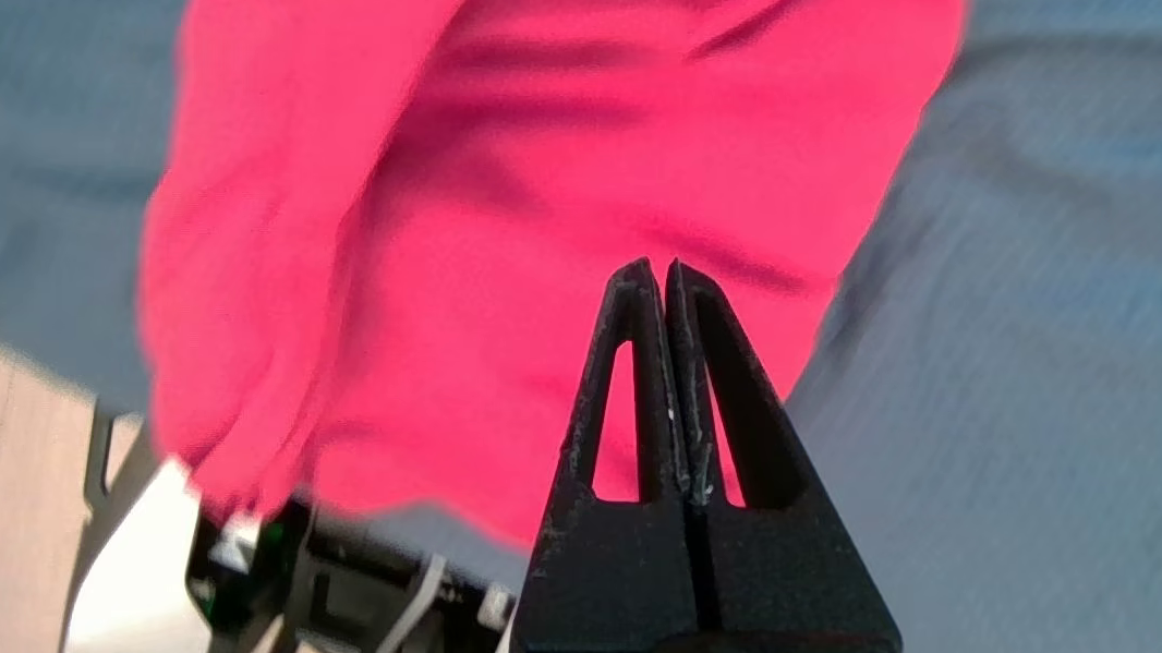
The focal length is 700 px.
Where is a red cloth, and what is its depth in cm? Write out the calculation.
Location: (529, 84)
Endpoints: (147, 215), (871, 215)
Span in pixels = 871 - 147 = 724 px
Physical span ≈ 18.9 cm
Distance from the camera = focal length × physical span / span in pixels = 700 × 18.9 / 724 = 18.3 cm
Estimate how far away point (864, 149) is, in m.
0.176
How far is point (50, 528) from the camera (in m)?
1.030
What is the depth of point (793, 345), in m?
0.191
